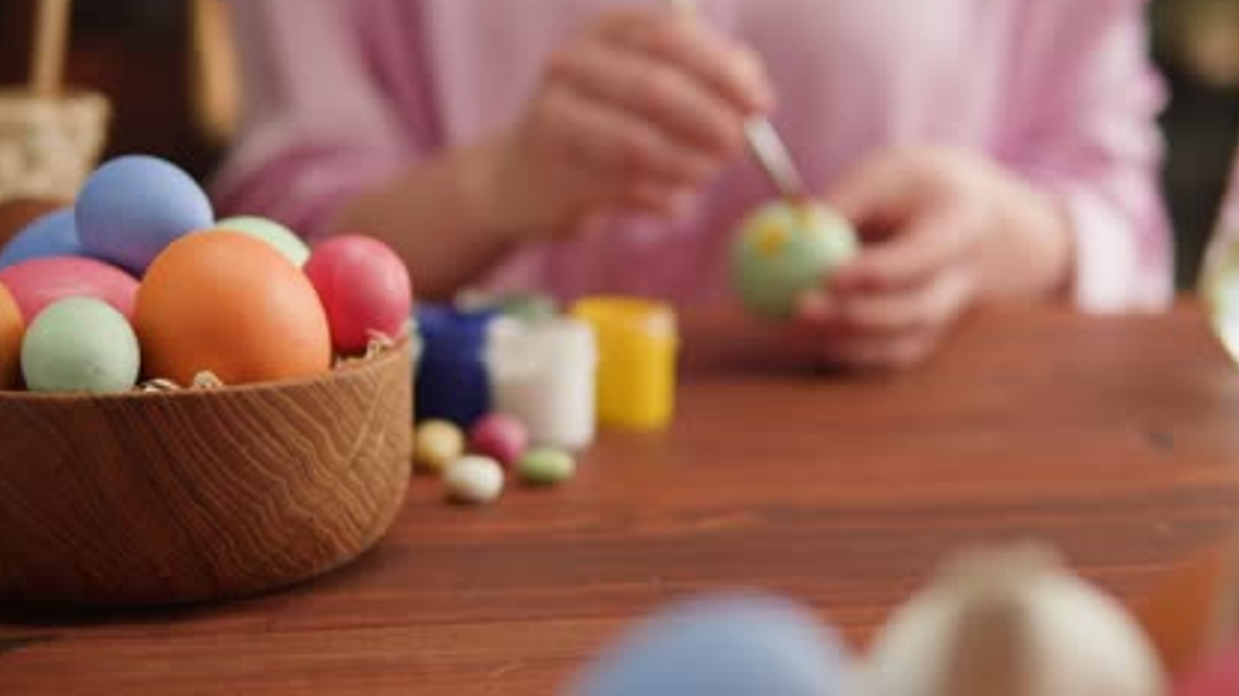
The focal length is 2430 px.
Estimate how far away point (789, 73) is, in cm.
115.0
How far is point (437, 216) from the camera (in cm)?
99.9
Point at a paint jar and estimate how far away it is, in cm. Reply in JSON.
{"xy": [547, 377], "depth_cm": 76.5}
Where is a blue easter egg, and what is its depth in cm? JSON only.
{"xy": [138, 210], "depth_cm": 65.0}
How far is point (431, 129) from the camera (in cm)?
118.5
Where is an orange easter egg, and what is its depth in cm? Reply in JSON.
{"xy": [228, 312], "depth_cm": 61.1}
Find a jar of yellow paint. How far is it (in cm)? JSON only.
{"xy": [634, 359], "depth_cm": 79.4}
